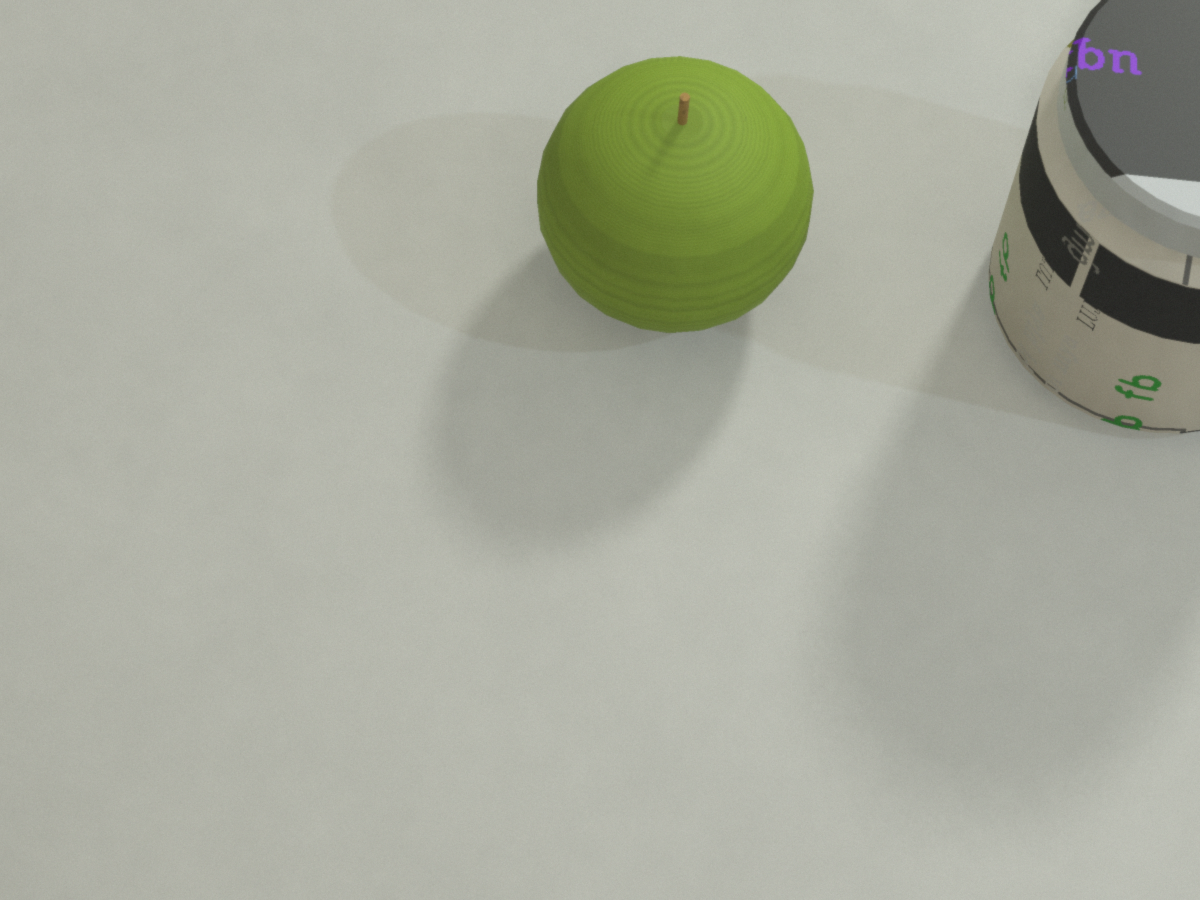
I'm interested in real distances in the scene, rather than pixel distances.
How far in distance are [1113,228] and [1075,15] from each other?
0.491 ft

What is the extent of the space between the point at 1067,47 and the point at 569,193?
0.129 m

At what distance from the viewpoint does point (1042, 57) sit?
71.0 centimetres

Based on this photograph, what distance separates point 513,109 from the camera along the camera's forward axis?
0.695m

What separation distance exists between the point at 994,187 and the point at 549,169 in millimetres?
136

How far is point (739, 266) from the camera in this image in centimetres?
61.8

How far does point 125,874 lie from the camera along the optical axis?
23.15 inches

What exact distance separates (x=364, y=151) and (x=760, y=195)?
0.129m

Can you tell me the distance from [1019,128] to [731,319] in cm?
11.7

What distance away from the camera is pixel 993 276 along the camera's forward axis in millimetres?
659

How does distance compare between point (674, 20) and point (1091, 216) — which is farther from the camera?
point (674, 20)

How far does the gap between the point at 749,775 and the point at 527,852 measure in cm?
5.8

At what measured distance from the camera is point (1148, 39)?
59.3cm

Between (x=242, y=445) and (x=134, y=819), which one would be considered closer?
(x=134, y=819)

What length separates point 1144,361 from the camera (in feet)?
2.025

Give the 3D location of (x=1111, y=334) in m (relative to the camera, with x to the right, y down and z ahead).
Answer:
(0.127, -0.029, 0.614)

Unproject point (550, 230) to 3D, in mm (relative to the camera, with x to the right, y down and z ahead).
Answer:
(-13, -56, 631)

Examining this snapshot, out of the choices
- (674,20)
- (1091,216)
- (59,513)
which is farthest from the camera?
(674,20)

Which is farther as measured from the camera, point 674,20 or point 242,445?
point 674,20

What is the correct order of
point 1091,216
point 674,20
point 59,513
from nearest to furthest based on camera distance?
point 1091,216
point 59,513
point 674,20

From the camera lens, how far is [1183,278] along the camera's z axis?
0.584 metres

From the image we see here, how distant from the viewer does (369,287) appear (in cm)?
66.7

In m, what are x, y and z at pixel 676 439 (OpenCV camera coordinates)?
(0.020, -0.003, 0.648)
